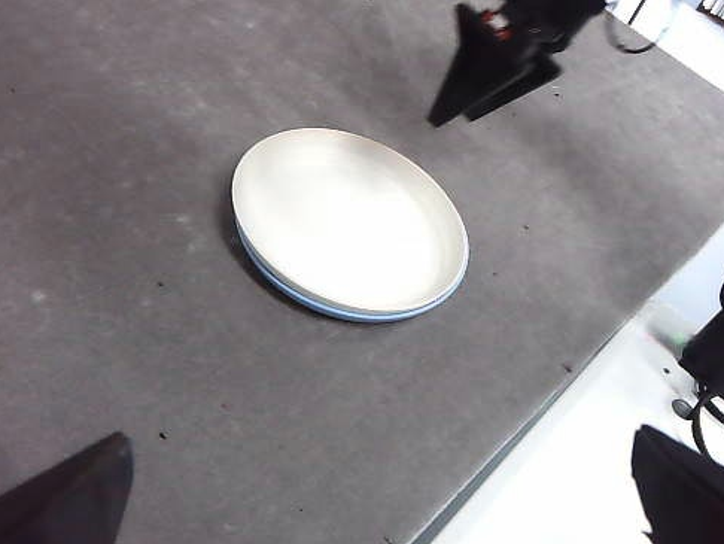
[request] So how far away from us is point x=642, y=376 in this picture (cm)? Roughly is fine.
[reply] 57 centimeters
[request] So how far away from us is point x=386, y=131 in this picture (cm)? Roughly is fine.
[reply] 70 centimeters
[request] So how far away from us is point x=6, y=79 in this picture (cm)? Roughly is fine.
[reply] 60 centimeters
[request] So how far away from us is point x=391, y=128 in this picture (cm)? Roughly is fine.
[reply] 71 centimeters
[request] So how far away from us is point x=543, y=328 in this picture (cm)? Roughly is fine.
[reply] 58 centimeters
[request] So how far away from us is point x=200, y=185 in this picture (cm)? Roughly is fine.
[reply] 58 centimeters
[request] How far from point x=17, y=252 is point x=391, y=128 (cm)? Roughly is fine.
[reply] 38 centimeters
[request] What depth does the camera see point x=17, y=252 at (cm)? Roughly is fine.
[reply] 49 centimeters
